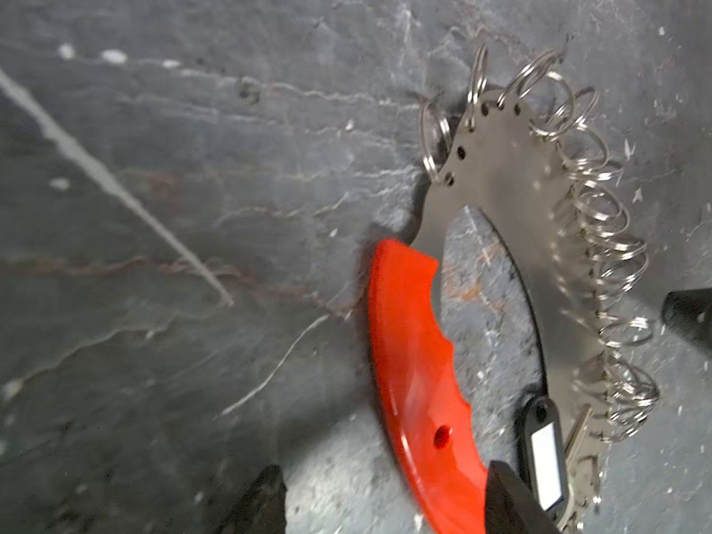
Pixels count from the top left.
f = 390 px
How far apart are the fingertips and the red curved grip (mm)?
Answer: 29
